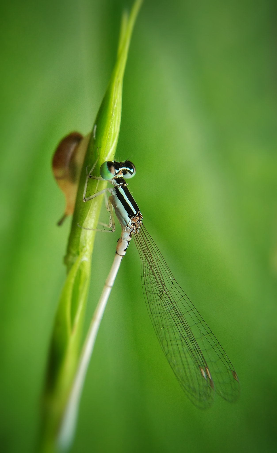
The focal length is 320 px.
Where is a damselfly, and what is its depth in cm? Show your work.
Location: (167, 300)
Endpoints: (94, 166), (230, 401)
Size in pixels = √((230 − 94)² + (401 − 166)²) = 272 px
Actual size ≈ 2.2 cm
Depth = focal length × actual size ÷ size in pixels = 320 × 2.2 ÷ 272 = 2.6 cm
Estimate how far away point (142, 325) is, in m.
0.025
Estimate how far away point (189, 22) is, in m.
0.029
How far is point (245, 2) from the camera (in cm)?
3.0
